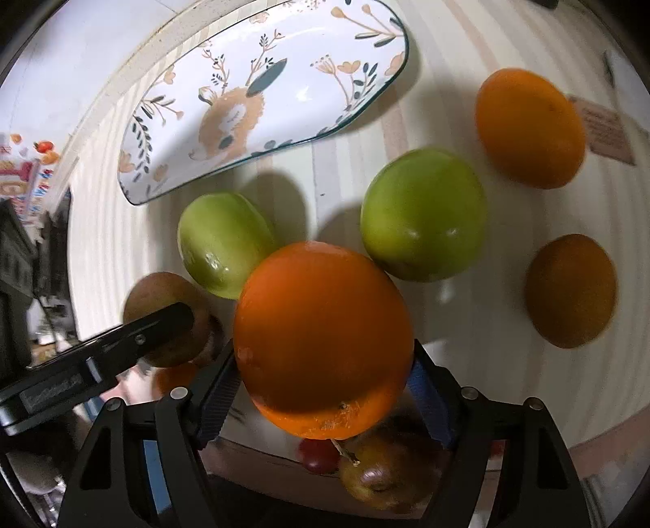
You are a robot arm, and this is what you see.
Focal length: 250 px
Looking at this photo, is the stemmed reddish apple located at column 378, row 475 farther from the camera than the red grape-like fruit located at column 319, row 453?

No

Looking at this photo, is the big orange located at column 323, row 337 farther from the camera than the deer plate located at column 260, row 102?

No

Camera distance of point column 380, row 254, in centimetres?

Around 9 cm

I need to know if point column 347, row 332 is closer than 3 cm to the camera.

No

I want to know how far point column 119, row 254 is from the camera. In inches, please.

Around 9 in

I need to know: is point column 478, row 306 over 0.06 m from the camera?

Yes

